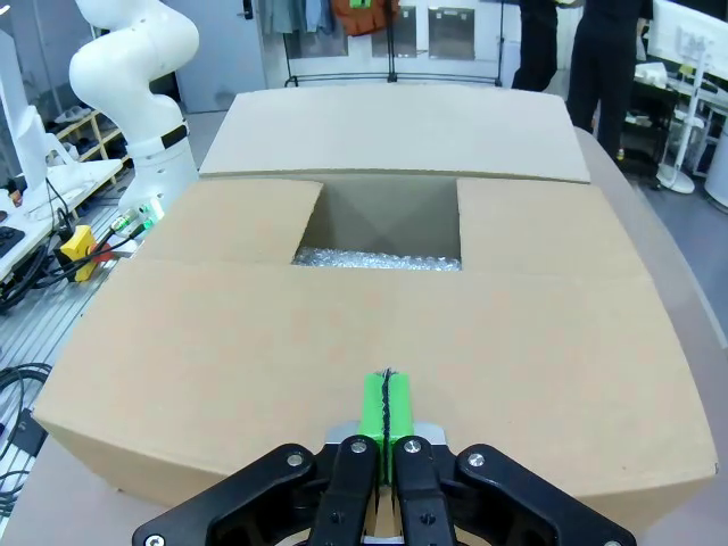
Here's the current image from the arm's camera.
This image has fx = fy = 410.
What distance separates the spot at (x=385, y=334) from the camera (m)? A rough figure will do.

0.18 meters

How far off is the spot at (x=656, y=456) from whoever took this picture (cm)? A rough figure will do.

13 centimeters

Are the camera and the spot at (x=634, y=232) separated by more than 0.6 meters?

no

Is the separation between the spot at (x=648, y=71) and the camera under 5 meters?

yes

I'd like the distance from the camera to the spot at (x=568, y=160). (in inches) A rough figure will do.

12 inches

